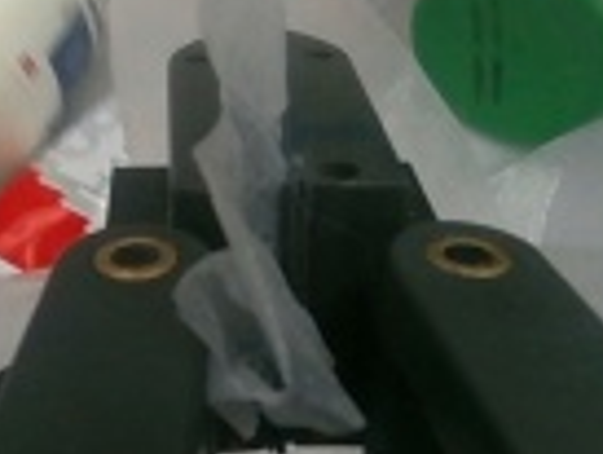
Q: Check whether the distance from the camera to point 90,85 exceeds 5 inches. Yes or no?
A: Yes.
Q: What's the range from the camera to point 468,354? Answer in a sentence.
A: It's roughly 3 inches from the lens.
Q: Tell me how far into the scene point 525,279 sits, measured from the camera. Tell me briefly.
A: 3 inches, roughly.
Q: Has point 151,416 got more than 4 inches of space between it and the camera? Yes or no?
A: No.
Q: Let me know the depth of point 499,209. Tell me briefly.
A: About 7 inches.
